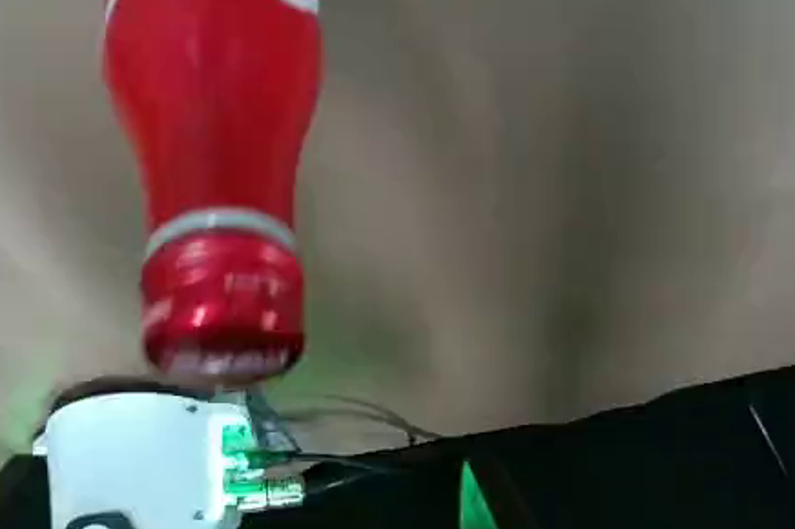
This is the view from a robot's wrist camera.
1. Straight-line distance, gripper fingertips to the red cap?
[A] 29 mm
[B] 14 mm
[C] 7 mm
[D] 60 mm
[D] 60 mm
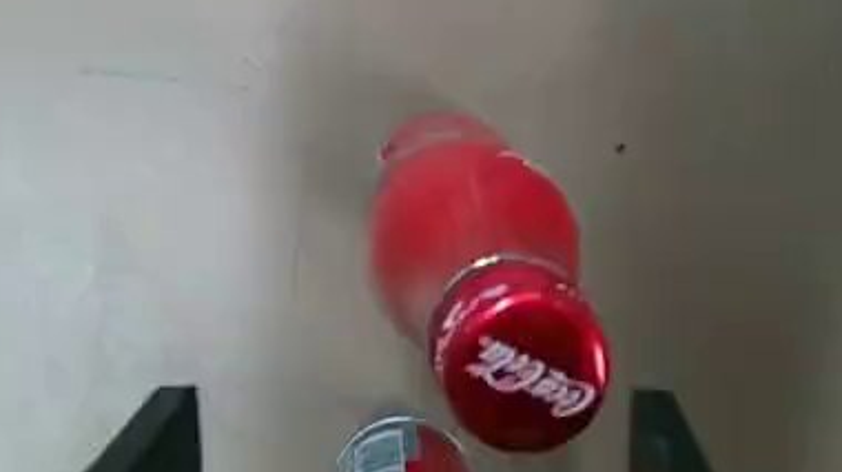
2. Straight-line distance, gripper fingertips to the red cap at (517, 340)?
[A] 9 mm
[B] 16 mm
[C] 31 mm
[C] 31 mm
